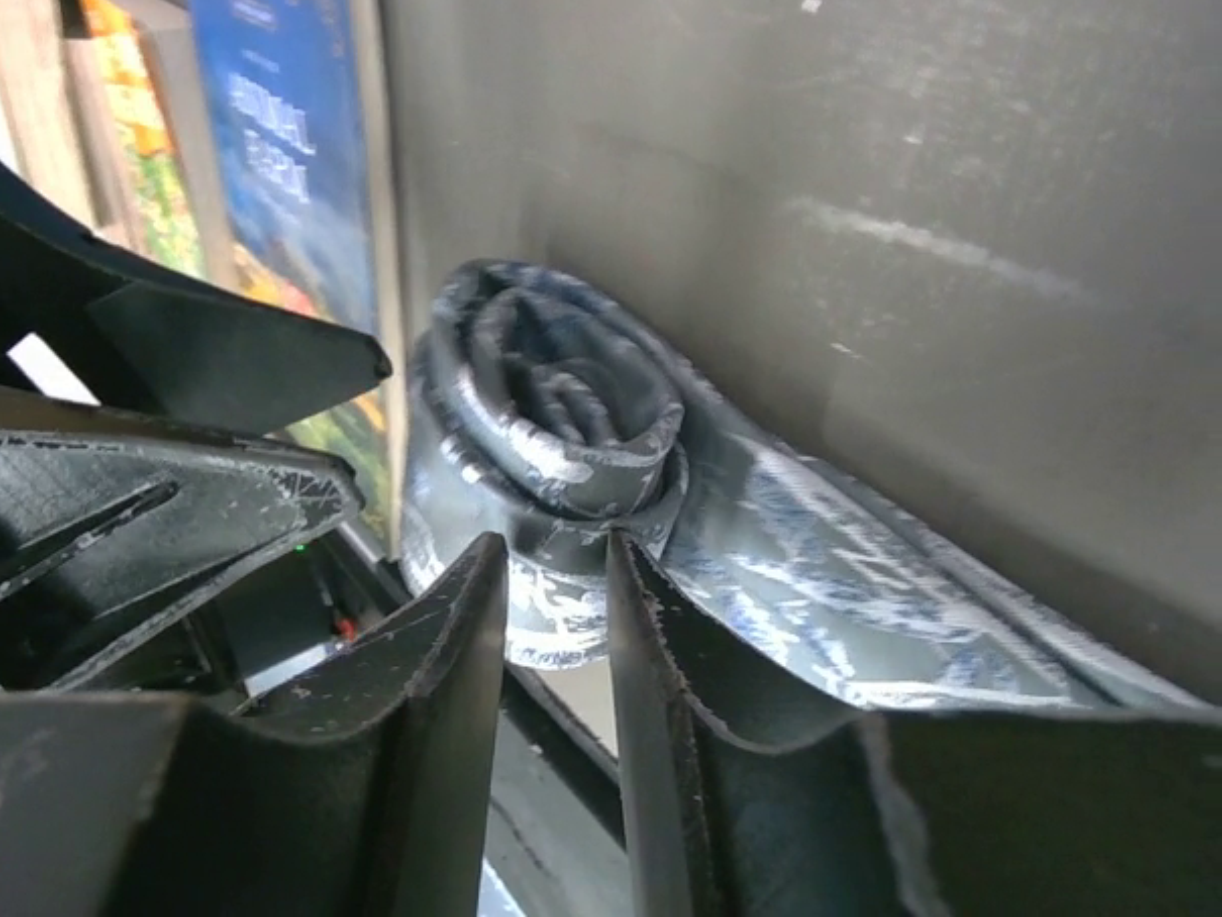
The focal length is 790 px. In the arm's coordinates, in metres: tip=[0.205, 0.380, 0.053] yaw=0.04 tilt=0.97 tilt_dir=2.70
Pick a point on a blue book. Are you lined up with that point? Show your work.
Blue book: pixel (285, 17)
Spot straight below the gripper: (555, 546)
Offset right in the picture ≈ -0.169 m
Offset up in the picture ≈ 0.089 m
Picture right, in the arm's axes = (cos(yaw), sin(yaw)) = (cos(0.04), sin(0.04)) = (0.999, 0.040)
Picture up, in the arm's axes = (-sin(yaw), cos(yaw)) = (-0.040, 0.999)
Move = offset right × picture right + offset up × picture up = -0.169 × (0.999, 0.040) + 0.089 × (-0.040, 0.999) = (-0.172, 0.082) m
New position = tip + move = (0.205, 0.380) + (-0.172, 0.082) = (0.033, 0.462) m
Distance to move = √((-0.172)² + 0.082²) = 0.191 m
Lined up (within 0.02 m)? 0.191 ≥ 0.02, so no
